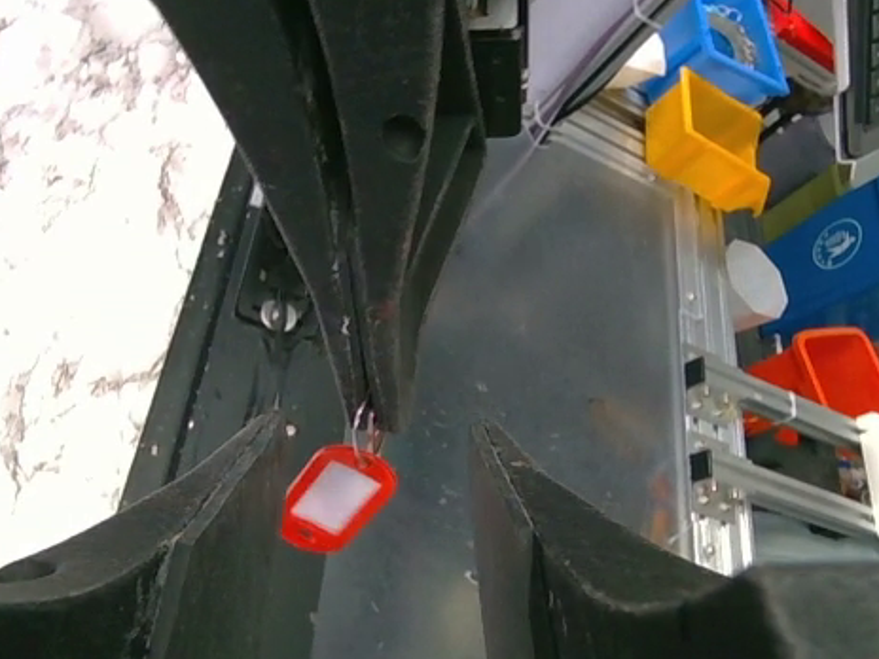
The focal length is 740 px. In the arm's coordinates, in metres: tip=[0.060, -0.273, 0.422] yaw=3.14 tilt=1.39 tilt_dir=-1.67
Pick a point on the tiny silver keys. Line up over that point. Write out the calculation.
Tiny silver keys: at (364, 428)
Spot straight below the gripper: (104, 636)
Error right in the picture ≈ 0.010 m
Error up in the picture ≈ 0.012 m
Picture right, in the arm's axes = (cos(yaw), sin(yaw)) = (cos(3.14), sin(3.14)) = (-1.000, 0.002)
Picture up, in the arm's axes = (-sin(yaw), cos(yaw)) = (-0.002, -1.000)
Move = error right · picture right + error up · picture up = 0.010 · (-1.000, 0.002) + 0.012 · (-0.002, -1.000) = (-0.010, -0.012) m
Target = tip + move = (0.060, -0.273) + (-0.010, -0.012) = (0.050, -0.285) m
Length of the move = √((-0.010)² + (-0.012)²) = 0.016 m
Lined up to begin with (within 0.02 m)? 0.016 < 0.02, so yes
